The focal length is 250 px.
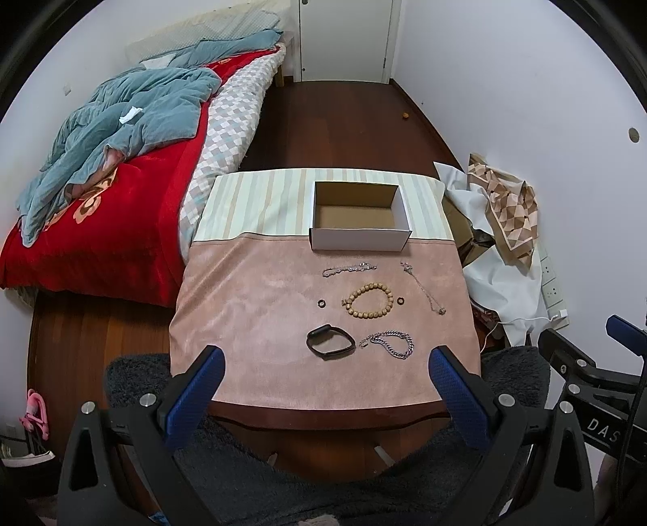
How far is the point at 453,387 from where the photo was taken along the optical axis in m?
0.084

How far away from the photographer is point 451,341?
1.326 ft

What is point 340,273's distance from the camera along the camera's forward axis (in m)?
0.462

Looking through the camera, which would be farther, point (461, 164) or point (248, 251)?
point (461, 164)

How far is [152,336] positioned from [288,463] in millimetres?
716

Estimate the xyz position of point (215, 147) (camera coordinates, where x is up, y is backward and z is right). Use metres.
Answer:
(0.374, -0.611, -0.324)

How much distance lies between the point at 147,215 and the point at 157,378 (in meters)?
0.361

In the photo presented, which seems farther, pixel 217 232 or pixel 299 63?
pixel 299 63

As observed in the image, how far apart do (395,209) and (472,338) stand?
0.309 meters

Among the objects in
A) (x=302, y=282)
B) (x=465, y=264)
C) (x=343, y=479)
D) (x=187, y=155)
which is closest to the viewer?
(x=302, y=282)

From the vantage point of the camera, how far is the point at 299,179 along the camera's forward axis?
57.0 cm

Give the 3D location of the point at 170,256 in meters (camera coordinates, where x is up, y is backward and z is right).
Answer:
(0.042, -0.492, -0.356)

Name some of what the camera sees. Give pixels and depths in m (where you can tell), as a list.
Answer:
- thin necklace [423, 287]
- black band [330, 341]
- bed [101, 194]
- wooden bead bracelet [369, 299]
- open white cardboard box [359, 218]: 0.519 m
- silver chain [348, 268]

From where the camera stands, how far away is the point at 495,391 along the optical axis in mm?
304

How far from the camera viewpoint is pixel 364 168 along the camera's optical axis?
1.259 m

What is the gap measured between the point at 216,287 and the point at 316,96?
196.9 cm

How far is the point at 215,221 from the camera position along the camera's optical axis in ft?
1.676

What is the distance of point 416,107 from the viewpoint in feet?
5.126
